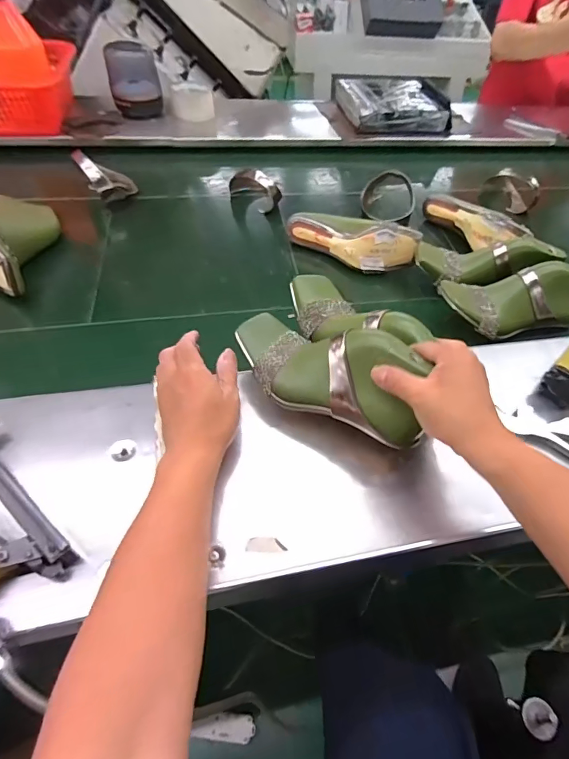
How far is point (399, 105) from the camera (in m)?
1.099
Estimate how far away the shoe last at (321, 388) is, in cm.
46.8
